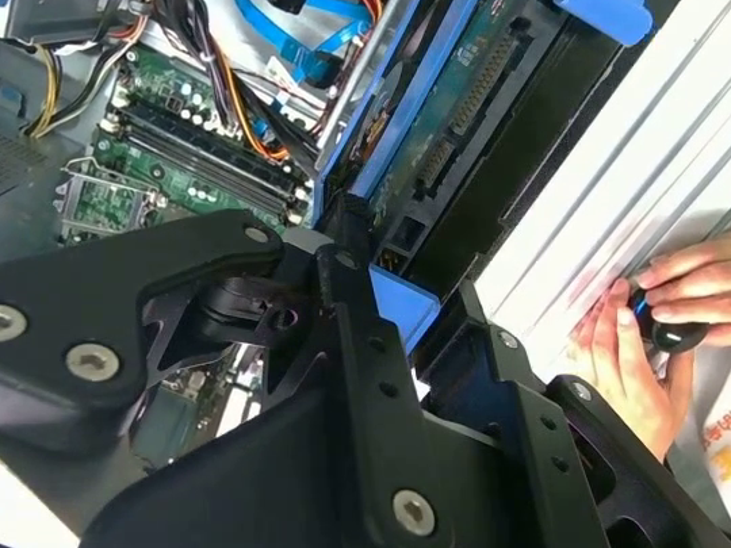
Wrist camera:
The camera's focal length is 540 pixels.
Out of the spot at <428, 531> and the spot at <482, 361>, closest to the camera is the spot at <428, 531>.
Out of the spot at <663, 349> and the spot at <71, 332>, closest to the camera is the spot at <71, 332>.
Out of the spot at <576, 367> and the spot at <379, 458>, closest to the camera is the spot at <379, 458>.
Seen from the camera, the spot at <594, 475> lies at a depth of 0.10 m.
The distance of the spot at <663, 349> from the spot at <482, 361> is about 0.40 m.
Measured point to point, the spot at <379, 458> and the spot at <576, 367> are 0.47 m apart.
